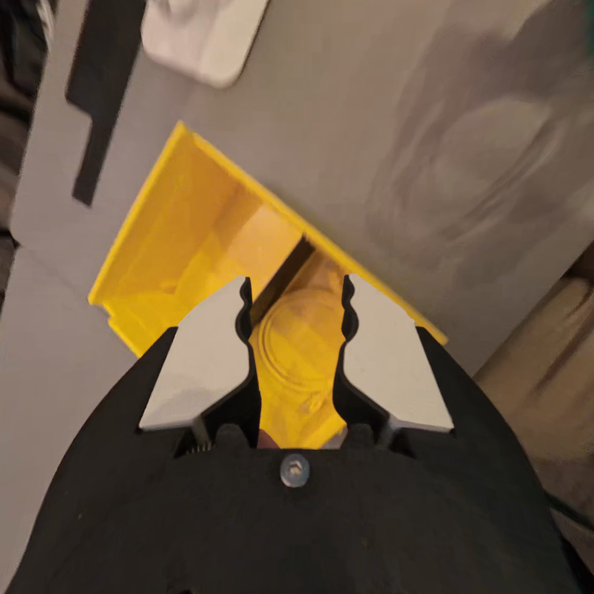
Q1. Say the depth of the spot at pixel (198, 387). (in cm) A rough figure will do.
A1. 7 cm

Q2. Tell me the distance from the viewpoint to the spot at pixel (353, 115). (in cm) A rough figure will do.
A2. 27 cm

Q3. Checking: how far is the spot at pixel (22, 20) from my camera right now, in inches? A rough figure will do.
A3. 46 in

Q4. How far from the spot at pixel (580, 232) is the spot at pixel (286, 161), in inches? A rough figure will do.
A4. 12 in

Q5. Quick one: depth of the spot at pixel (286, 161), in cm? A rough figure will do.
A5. 30 cm

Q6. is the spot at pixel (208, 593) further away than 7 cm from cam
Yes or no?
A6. No

